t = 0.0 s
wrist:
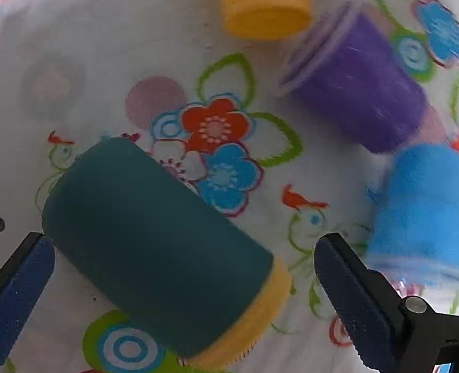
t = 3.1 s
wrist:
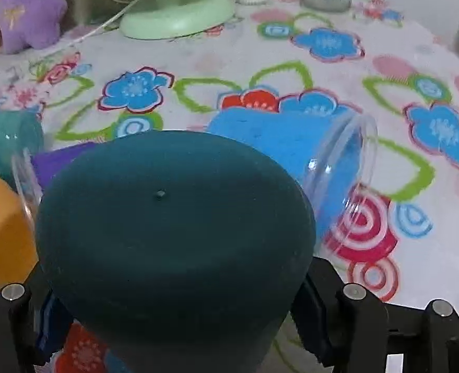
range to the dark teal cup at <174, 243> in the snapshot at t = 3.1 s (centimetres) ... 6.2
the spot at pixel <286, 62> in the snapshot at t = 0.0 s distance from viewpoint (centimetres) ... 19.9
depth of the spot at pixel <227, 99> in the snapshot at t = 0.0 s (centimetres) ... 19.0
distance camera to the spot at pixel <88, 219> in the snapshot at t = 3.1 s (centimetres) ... 6.4
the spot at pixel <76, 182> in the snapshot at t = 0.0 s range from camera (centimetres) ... 12.9
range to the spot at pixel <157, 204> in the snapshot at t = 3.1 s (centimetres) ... 6.7
